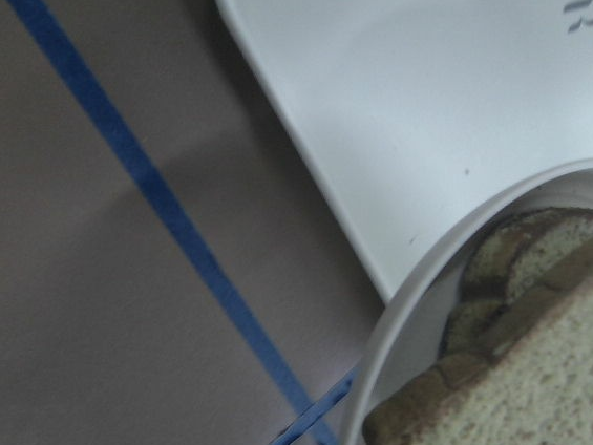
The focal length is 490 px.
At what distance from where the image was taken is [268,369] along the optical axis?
235 mm

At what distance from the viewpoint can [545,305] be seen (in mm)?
139

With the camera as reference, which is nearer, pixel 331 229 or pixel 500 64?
pixel 331 229

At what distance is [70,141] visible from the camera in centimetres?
18.0

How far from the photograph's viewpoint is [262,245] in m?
0.22

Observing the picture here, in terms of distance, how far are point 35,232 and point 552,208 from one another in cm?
18.5

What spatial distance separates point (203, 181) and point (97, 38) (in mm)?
64

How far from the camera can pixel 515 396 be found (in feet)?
0.45

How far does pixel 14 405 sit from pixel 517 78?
0.934 feet

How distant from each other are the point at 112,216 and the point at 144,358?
63 mm

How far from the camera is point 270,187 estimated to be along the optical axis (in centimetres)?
21.7

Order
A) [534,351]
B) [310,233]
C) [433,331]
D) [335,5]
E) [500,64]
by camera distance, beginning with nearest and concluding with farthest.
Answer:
[534,351], [433,331], [335,5], [310,233], [500,64]

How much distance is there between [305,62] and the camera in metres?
0.21

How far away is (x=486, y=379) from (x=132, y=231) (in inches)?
5.46

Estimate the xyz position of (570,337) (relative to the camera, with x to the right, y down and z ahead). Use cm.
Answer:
(7.9, 3.3, 13.9)

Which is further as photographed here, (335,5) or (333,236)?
(333,236)

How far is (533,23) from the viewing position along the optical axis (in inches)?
10.42

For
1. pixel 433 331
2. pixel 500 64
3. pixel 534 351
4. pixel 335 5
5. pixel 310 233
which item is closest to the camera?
pixel 534 351

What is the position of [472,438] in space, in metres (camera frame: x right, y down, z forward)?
(0.049, 0.060, 0.133)

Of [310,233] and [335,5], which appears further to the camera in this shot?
[310,233]

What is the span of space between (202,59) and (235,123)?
0.03 m

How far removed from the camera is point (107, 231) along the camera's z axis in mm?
191

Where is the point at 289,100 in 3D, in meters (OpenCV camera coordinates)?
(-0.003, -0.051, 0.206)
